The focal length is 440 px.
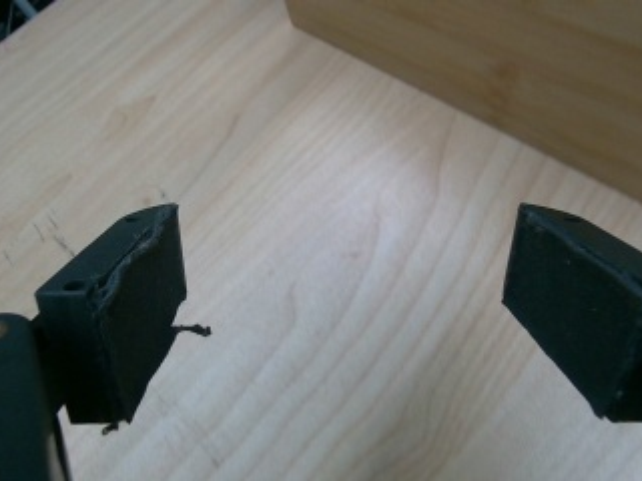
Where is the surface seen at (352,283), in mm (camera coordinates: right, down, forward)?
(12, 17, 175)

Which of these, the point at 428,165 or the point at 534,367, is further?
the point at 428,165

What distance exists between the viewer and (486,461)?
0.137 m

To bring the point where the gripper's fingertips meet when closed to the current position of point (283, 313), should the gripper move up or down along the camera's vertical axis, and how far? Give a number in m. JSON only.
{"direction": "down", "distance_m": 0.028}

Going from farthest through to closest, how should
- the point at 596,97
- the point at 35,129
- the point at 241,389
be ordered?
the point at 35,129 > the point at 241,389 > the point at 596,97

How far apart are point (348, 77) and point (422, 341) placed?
0.144 metres

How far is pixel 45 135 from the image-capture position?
0.881ft

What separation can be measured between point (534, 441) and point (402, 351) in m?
0.049

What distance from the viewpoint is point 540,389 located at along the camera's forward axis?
0.142m

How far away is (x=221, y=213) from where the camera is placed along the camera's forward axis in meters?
0.207

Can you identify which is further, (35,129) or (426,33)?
(35,129)

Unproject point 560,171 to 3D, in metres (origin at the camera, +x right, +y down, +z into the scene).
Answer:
(0.097, -0.028, 0.176)

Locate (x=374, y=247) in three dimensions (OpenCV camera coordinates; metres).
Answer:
(0.022, 0.003, 0.180)

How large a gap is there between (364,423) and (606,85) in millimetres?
136

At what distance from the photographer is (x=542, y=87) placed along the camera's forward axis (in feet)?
0.518

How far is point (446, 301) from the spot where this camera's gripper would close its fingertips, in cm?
6.7

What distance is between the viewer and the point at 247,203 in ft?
0.676

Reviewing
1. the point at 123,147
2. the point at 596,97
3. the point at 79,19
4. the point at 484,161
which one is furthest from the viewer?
the point at 79,19

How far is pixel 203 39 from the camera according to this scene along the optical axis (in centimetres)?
27.7

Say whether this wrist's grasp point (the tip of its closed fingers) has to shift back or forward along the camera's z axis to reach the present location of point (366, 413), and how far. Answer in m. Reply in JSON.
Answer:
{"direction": "forward", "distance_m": 0.040}

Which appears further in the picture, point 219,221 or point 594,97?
point 219,221

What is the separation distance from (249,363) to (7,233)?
0.168m

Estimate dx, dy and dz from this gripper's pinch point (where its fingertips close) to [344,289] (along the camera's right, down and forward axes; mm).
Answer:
(1, 18, 63)

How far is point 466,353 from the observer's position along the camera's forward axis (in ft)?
0.501

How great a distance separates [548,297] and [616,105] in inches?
4.17

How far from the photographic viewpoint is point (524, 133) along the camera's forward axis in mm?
182

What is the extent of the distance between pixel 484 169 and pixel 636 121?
0.056 m
